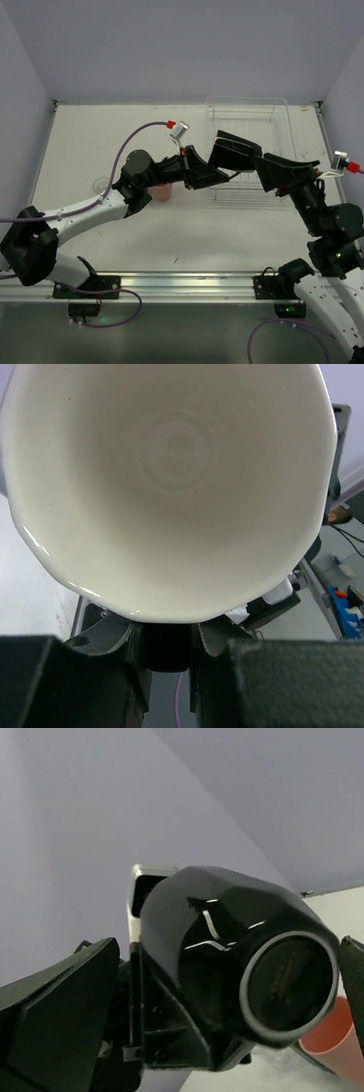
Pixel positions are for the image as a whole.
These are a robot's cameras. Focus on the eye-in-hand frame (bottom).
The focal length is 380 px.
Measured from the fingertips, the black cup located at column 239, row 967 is 1.6 centimetres away.
